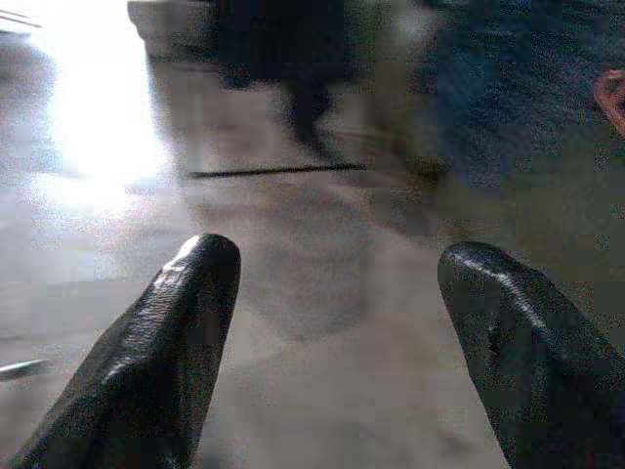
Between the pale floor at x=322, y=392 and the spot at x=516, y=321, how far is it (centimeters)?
The Euclidean distance from the spot at x=516, y=321 to the pale floor at x=322, y=392 measures 78.7 centimeters.
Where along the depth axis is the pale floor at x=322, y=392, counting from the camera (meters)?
The pale floor at x=322, y=392 is at a depth of 0.796 meters.
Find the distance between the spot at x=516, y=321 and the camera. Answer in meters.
The range from the camera to the spot at x=516, y=321 is 0.068 meters.
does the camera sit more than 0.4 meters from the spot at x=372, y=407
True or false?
true
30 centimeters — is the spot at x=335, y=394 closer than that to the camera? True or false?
false
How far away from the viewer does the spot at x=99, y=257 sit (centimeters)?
The camera sees the spot at x=99, y=257 at a depth of 87.8 centimeters.
